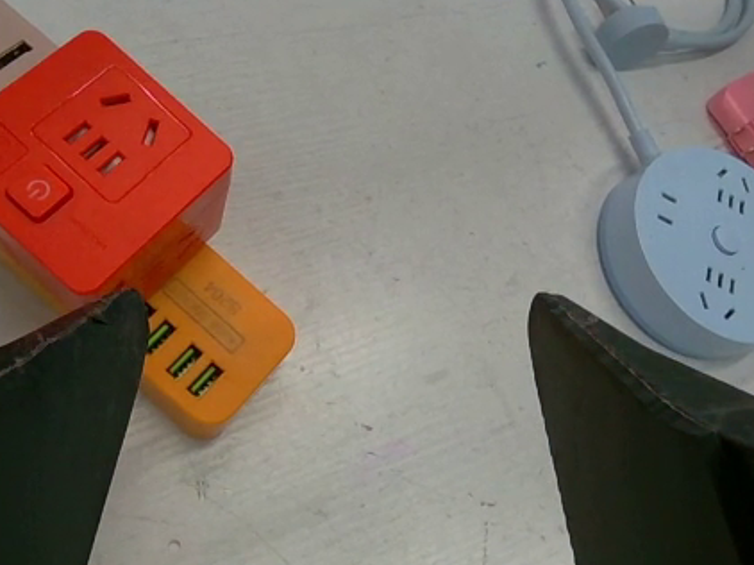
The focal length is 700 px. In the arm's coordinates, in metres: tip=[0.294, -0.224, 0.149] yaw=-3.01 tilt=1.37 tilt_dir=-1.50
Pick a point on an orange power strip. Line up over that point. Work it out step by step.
Orange power strip: pixel (220, 335)
Where the gripper would land: (239, 427)
Offset right in the image ≈ -0.014 m
Offset up in the image ≈ 0.025 m
Image right, in the arm's axes = (cos(yaw), sin(yaw)) = (cos(-3.01), sin(-3.01)) = (-0.991, -0.131)
Image up, in the arm's axes = (-sin(yaw), cos(yaw)) = (0.131, -0.991)
Move = offset right · image right + offset up · image up = -0.014 · (-0.991, -0.131) + 0.025 · (0.131, -0.991) = (0.017, -0.023) m
Goal = tip + move = (0.294, -0.224) + (0.017, -0.023) = (0.311, -0.247) m
Length of the move = √(0.017² + (-0.023)²) = 0.029 m
Lined up before moving (within 0.02 m)? 0.029 ≥ 0.02, so no
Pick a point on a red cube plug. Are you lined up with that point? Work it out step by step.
Red cube plug: pixel (84, 165)
Where the gripper would land: (239, 427)
Offset right in the image ≈ -0.060 m
Offset up in the image ≈ 0.047 m
Image right, in the arm's axes = (cos(yaw), sin(yaw)) = (cos(-3.01), sin(-3.01)) = (-0.991, -0.131)
Image up, in the arm's axes = (-sin(yaw), cos(yaw)) = (0.131, -0.991)
Move = offset right · image right + offset up · image up = -0.060 · (-0.991, -0.131) + 0.047 · (0.131, -0.991) = (0.066, -0.039) m
Goal = tip + move = (0.294, -0.224) + (0.066, -0.039) = (0.360, -0.263) m
Length of the move = √(0.066² + (-0.039)²) = 0.077 m
Lined up (within 0.02 m)? 0.077 ≥ 0.02, so no
